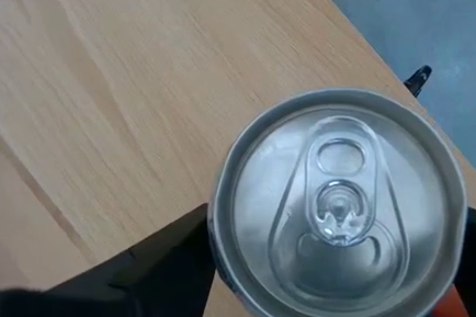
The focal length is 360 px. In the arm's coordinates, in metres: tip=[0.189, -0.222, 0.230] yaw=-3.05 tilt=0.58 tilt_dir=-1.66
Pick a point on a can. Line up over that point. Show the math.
Can: pixel (337, 214)
Going straight down, the gripper lands at: (327, 222)
Gap right in the image ≈ -0.003 m
Gap up in the image ≈ 0.001 m
Image right, in the arm's axes = (cos(yaw), sin(yaw)) = (cos(-3.05), sin(-3.05)) = (-0.996, -0.091)
Image up, in the arm's axes = (-sin(yaw), cos(yaw)) = (0.091, -0.996)
Move = gap right × image right + gap up × image up = -0.003 × (-0.996, -0.091) + 0.001 × (0.091, -0.996) = (0.003, -0.001) m
Goal = tip + move = (0.189, -0.222) + (0.003, -0.001) = (0.192, -0.223) m
Length of the move = √(0.003² + (-0.001)²) = 0.003 m
Already lined up (within 0.02 m)? 0.003 < 0.02, so yes
